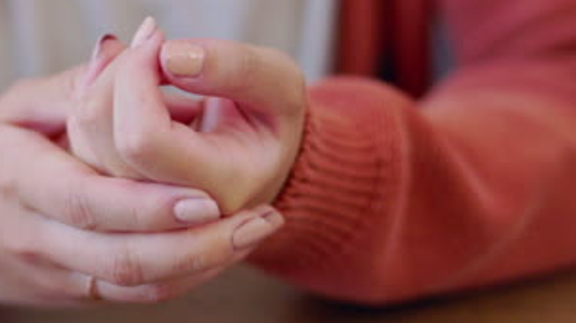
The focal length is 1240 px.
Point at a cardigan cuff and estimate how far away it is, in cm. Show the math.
Location: (326, 195)
Opposite edges: (291, 278), (354, 119)
Size in pixels = √((354 − 291)² + (278 − 119)²) = 171 px
Real size ≈ 7.3 cm
Distance from the camera = focal length × real size ÷ size in pixels = 1240 × 7.3 ÷ 171 = 52.9 cm
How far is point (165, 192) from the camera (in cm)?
45.6
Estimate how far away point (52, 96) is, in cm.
50.3
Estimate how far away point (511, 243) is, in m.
0.59
